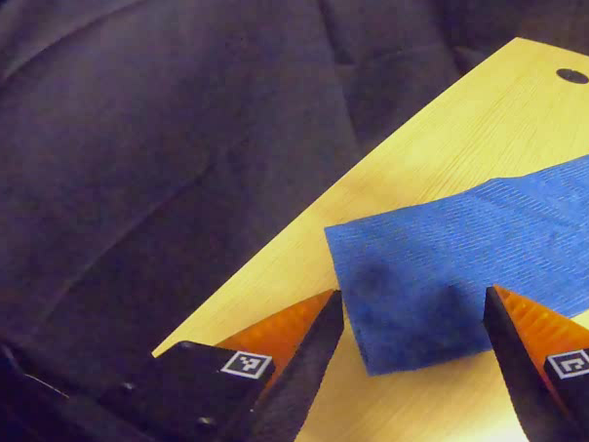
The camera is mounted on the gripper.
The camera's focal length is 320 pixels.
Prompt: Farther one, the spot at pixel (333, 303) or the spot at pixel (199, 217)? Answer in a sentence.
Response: In this photo, of the spot at pixel (333, 303) and the spot at pixel (199, 217), the more distant one is the spot at pixel (199, 217).

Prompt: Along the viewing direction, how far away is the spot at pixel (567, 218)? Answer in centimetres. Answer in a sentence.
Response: From the lens, the spot at pixel (567, 218) is about 16.7 centimeters away.

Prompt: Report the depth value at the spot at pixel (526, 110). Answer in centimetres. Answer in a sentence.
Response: Along the camera's viewing axis, the spot at pixel (526, 110) is 25.4 centimeters out.

